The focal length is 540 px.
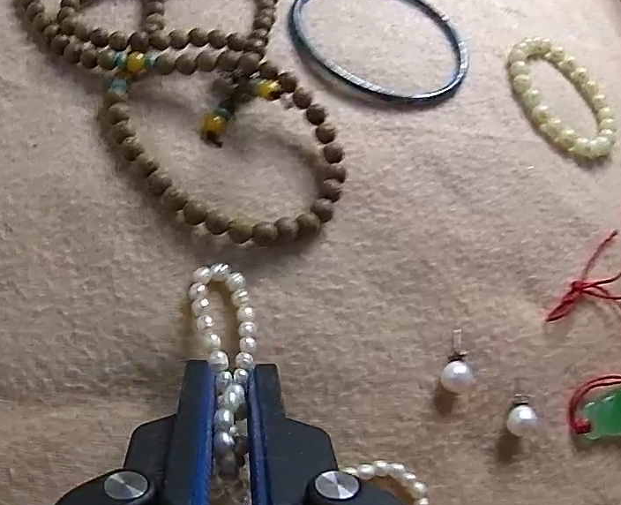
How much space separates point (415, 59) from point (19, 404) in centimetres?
17.3

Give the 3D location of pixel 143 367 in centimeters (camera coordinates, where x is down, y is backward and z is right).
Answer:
(2.8, -12.4, -3.9)

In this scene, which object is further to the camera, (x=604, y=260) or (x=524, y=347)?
(x=604, y=260)

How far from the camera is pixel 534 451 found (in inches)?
5.69

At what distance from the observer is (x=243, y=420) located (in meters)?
0.117

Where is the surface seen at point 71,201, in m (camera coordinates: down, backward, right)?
(-0.014, -0.134, -0.063)

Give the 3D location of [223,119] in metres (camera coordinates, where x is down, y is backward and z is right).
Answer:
(-0.039, -0.157, -0.025)

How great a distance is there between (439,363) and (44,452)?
10.5 centimetres

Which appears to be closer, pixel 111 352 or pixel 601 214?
pixel 111 352

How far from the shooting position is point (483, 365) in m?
0.150

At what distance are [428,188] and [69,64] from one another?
120 millimetres

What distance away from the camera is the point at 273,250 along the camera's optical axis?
0.146 meters

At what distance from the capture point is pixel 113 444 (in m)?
0.115

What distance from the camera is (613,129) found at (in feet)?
0.692

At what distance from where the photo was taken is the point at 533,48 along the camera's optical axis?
21.8 cm

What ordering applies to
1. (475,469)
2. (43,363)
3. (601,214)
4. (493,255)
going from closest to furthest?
(43,363) < (475,469) < (493,255) < (601,214)

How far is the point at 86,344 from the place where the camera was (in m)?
0.122

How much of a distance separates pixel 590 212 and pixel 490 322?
0.071m

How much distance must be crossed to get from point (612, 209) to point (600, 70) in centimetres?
8.8

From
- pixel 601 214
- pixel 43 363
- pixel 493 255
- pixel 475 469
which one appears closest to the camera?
pixel 43 363

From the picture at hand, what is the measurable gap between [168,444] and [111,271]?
56 millimetres

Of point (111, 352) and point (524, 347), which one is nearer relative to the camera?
point (111, 352)

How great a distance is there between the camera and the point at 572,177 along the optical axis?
0.192m
